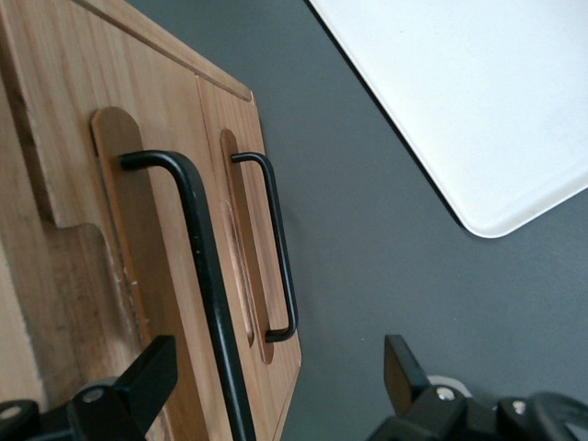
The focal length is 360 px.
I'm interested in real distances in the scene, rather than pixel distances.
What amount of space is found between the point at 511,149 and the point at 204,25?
0.373 m

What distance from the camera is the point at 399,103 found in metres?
0.390

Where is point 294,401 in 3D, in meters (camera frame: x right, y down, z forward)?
(-0.005, 0.246, 0.480)

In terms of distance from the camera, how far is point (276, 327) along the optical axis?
0.364 m

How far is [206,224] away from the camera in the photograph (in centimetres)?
16.3

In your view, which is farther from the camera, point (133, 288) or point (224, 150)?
point (224, 150)

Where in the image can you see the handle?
(199, 266)

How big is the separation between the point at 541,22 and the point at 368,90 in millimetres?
181

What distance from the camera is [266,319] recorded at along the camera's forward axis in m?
0.326

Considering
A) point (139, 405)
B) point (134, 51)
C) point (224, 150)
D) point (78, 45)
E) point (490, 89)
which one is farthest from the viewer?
point (490, 89)

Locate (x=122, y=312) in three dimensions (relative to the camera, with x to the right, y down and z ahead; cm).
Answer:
(-7.3, 3.8, 14.6)

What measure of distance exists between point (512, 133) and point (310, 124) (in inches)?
8.65

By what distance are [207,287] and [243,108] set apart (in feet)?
0.792

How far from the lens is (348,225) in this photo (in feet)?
1.397

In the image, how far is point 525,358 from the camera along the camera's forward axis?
0.418 m

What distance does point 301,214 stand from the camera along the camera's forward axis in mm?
433

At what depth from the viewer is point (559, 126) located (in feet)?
1.210

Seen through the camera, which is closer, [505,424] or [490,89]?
[505,424]
